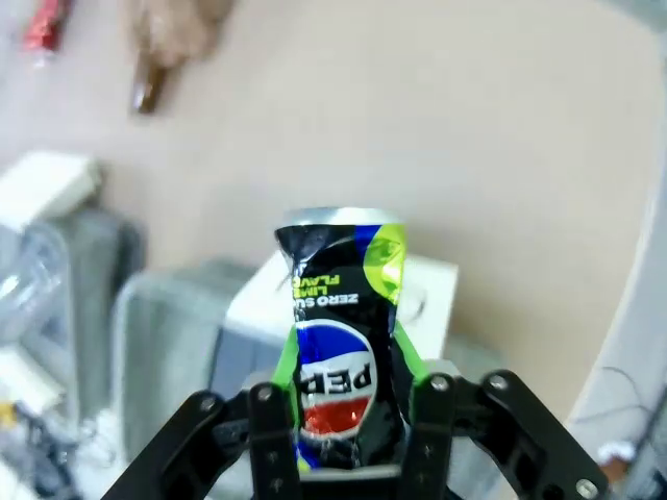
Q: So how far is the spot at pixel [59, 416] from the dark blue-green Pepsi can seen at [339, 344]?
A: 383 millimeters.
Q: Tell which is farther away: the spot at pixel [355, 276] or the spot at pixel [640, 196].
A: The spot at pixel [640, 196].
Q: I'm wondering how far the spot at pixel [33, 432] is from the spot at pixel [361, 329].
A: 997 millimeters.
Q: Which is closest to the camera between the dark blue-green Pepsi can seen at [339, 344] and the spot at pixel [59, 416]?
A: The dark blue-green Pepsi can seen at [339, 344].
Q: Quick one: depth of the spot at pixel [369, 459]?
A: 125 millimeters.
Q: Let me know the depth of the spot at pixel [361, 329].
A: 124 millimeters.
